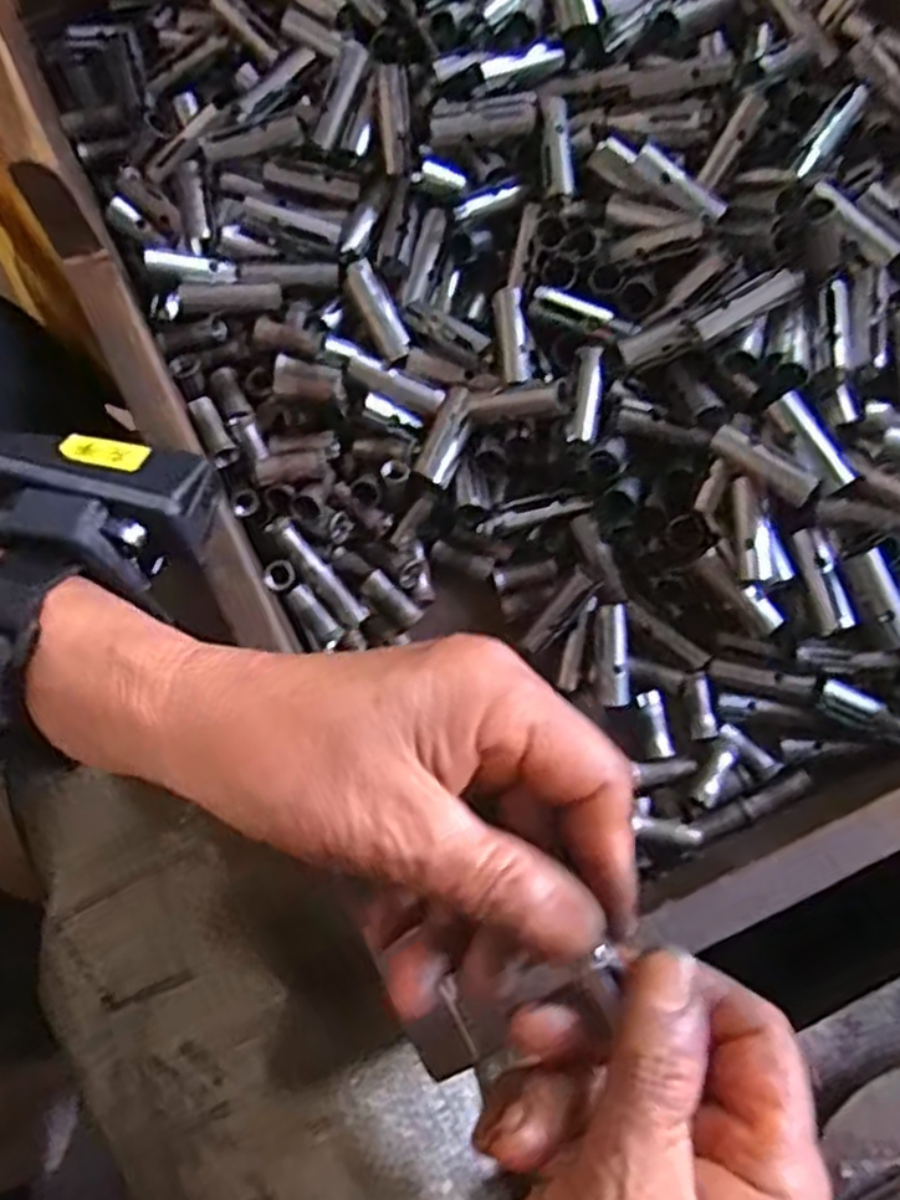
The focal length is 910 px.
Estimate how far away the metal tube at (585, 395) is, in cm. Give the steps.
Edges: (594, 345), (580, 443)
Actual size ≈ 3.5 cm
Size in the image = sqrt((594 - 580)^2 + (443 - 345)^2) = 99 px
Depth = focal length * actual size / size in the image = 910 * 3.5 / 99 = 32.2 cm
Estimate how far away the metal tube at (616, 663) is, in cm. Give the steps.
Edges: (610, 605), (616, 709)
Actual size ≈ 3.8 cm
Size in the image = sqrt((616 - 610)^2 + (709 - 605)^2) = 104 px
Depth = focal length * actual size / size in the image = 910 * 3.8 / 104 = 33.2 cm
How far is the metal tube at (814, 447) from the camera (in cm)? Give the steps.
Edges: (780, 397), (847, 487)
Actual size ≈ 3.8 cm
Size in the image = sqrt((847 - 780)^2 + (487 - 397)^2) = 112 px
Depth = focal length * actual size / size in the image = 910 * 3.8 / 112 = 30.9 cm
